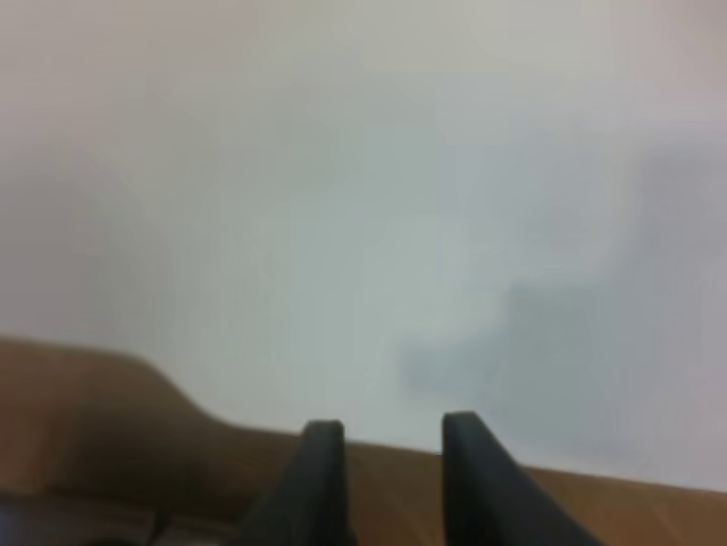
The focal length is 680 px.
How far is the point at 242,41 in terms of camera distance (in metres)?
0.340

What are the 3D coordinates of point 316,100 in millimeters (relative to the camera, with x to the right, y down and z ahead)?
(-22, -85, 330)

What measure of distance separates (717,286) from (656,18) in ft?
0.419

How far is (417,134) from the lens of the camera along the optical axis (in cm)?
32.3

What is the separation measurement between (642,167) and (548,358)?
9.7 cm

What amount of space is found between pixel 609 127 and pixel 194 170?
0.638 feet

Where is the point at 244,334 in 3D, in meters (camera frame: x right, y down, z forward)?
(-0.054, 0.027, 0.316)

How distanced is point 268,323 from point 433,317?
0.248 feet

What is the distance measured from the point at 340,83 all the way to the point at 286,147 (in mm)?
40

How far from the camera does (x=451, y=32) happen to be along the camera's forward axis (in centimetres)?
33.1

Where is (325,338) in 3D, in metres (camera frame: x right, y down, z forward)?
(-0.016, 0.028, 0.311)

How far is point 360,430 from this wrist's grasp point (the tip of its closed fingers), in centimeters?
18.8

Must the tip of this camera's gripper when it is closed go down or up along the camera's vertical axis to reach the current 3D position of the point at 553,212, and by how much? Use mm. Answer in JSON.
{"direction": "up", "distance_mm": 60}

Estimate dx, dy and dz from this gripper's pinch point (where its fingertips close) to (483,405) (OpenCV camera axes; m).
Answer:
(0.049, 0.025, 0.179)

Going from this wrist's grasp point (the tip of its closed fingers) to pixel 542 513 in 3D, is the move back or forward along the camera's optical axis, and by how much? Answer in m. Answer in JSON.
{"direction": "back", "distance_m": 0.036}

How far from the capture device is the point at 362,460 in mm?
306

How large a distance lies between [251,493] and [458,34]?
0.767ft

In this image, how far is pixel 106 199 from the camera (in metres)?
0.332

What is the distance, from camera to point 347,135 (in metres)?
0.325

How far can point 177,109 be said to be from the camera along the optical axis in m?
0.336

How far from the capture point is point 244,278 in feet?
1.050

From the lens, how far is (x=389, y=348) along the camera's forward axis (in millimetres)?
307
